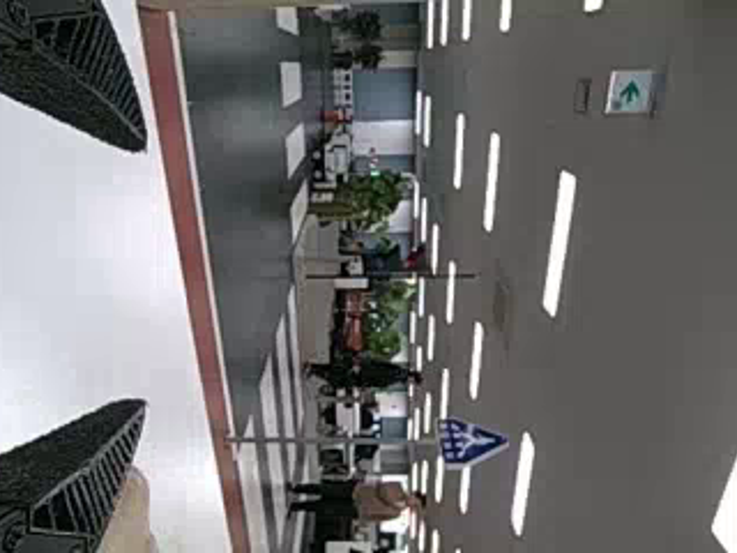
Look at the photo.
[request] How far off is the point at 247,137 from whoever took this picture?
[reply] About 4491 millimetres.
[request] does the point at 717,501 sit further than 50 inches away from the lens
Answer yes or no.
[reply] yes
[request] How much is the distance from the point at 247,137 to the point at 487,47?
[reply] The distance is about 3992 millimetres.
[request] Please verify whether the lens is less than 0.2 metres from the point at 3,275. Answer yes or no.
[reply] no
